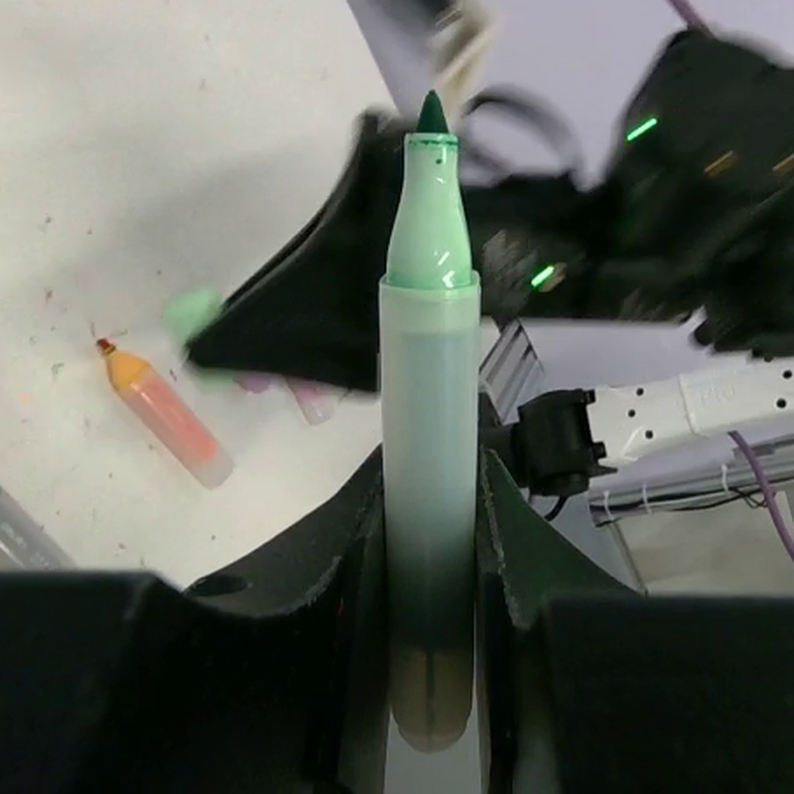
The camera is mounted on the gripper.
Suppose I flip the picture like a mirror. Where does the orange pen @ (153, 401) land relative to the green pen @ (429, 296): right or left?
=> Right.
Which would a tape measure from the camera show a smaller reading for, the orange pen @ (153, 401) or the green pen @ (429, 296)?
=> The green pen.
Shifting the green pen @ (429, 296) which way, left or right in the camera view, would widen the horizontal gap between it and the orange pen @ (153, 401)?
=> Right.
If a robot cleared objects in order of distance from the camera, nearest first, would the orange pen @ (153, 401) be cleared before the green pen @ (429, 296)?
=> No.
